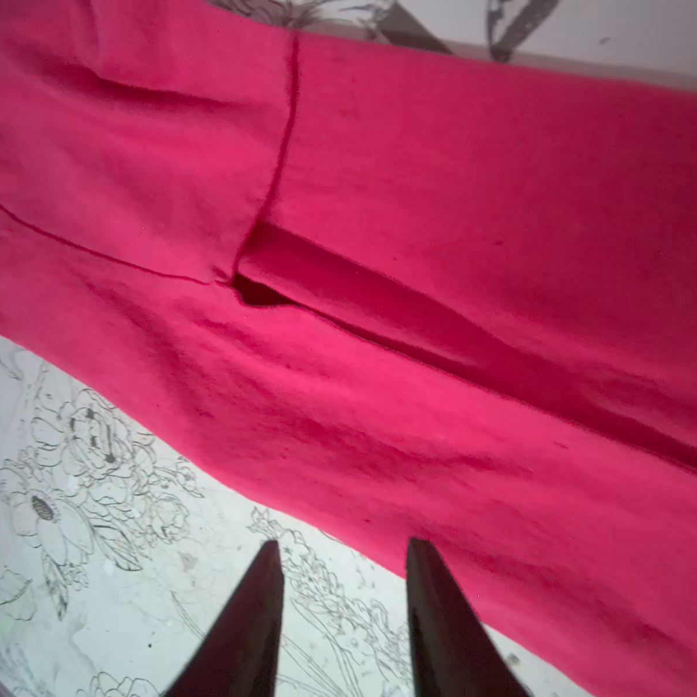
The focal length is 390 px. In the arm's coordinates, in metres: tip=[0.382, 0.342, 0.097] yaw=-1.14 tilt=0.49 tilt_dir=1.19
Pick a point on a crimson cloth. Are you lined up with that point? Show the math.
Crimson cloth: at (516, 315)
Spot straight below the gripper: (410, 451)
Offset right in the image ≈ 0.038 m
Offset up in the image ≈ 0.055 m
Image right, in the arm's axes = (cos(yaw), sin(yaw)) = (cos(-1.14), sin(-1.14)) = (0.418, -0.909)
Image up, in the arm's axes = (-sin(yaw), cos(yaw)) = (0.909, 0.418)
Move = offset right * image right + offset up * image up = 0.038 * (0.418, -0.909) + 0.055 * (0.909, 0.418) = (0.066, -0.012) m
Target = tip + move = (0.382, 0.342) + (0.066, -0.012) = (0.448, 0.330) m
Length of the move = sqrt(0.066^2 + (-0.012)^2) = 0.067 m
Lined up (within 0.02 m)? 0.067 >= 0.02, so no
